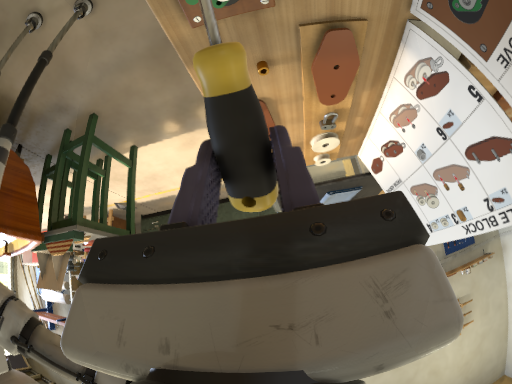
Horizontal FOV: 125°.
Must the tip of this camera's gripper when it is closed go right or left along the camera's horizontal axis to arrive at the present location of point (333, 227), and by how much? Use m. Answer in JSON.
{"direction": "right", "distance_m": 0.027}

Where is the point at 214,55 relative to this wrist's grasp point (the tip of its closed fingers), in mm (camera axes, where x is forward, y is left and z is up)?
(-57, 12, 31)

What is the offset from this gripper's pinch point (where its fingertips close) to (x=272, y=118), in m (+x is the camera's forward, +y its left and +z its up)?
(0.251, -0.036, 0.100)

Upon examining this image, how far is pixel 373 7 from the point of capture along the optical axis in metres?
0.196

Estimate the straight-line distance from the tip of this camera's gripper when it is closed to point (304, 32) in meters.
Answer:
0.191

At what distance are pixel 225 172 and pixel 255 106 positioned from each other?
41 mm

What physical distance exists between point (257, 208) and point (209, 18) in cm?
10.9

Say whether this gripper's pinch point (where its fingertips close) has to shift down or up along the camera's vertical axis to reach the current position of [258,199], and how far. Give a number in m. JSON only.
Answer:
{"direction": "down", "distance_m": 0.034}

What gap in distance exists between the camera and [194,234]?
2.66 inches

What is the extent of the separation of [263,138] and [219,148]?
0.077 feet

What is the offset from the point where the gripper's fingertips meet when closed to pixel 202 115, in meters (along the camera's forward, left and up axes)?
(1.424, 0.372, 0.511)

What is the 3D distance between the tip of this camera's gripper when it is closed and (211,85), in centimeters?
5.3

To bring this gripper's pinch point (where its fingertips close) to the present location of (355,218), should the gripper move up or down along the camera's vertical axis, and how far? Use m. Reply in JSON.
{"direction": "down", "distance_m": 0.037}

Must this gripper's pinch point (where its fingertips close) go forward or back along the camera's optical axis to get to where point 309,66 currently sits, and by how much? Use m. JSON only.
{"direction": "forward", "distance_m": 0.138}

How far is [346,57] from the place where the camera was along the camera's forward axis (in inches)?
10.08

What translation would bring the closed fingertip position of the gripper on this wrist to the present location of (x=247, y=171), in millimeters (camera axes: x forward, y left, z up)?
(-23, -2, -19)

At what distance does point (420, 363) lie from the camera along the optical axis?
8.009ft

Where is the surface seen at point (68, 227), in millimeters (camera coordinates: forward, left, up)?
(997, 1033, -196)

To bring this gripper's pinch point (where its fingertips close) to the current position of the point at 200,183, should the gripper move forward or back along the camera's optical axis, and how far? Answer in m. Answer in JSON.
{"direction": "back", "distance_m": 0.040}

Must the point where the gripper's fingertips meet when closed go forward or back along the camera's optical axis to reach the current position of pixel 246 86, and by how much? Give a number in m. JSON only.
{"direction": "back", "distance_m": 0.044}
